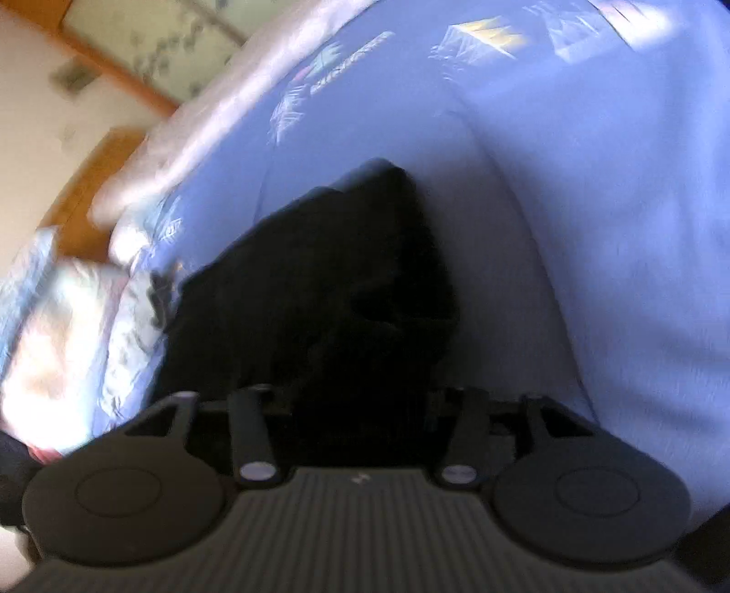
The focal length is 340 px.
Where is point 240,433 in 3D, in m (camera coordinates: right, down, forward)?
(-0.027, 0.032, 0.068)

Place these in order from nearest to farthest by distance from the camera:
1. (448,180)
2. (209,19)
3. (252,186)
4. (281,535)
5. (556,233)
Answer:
(281,535) < (556,233) < (448,180) < (252,186) < (209,19)

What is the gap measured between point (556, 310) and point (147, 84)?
2.852 metres

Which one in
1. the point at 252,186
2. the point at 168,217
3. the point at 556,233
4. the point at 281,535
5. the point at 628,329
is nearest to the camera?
the point at 281,535

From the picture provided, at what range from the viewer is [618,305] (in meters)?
0.113

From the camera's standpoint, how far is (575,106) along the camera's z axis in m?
0.162

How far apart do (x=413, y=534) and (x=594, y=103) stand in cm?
23.9

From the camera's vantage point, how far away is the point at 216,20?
60.86 inches

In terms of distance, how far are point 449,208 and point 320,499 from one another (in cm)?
18.5

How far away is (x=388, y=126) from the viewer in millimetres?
292

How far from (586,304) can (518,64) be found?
216 mm

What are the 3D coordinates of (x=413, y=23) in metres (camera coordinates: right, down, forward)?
(0.080, -0.413, 0.395)

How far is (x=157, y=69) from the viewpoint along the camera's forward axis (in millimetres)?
1736

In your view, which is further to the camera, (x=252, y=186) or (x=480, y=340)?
(x=252, y=186)

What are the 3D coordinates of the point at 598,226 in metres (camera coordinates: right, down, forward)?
(0.114, -0.031, 0.131)

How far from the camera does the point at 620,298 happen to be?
113mm

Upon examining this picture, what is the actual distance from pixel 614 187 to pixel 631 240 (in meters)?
0.033

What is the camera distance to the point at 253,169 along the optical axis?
500mm

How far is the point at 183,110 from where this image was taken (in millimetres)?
1463

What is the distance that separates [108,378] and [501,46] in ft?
2.581

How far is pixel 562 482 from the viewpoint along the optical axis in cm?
4.7

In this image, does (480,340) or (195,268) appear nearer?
(480,340)

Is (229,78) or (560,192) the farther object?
(229,78)
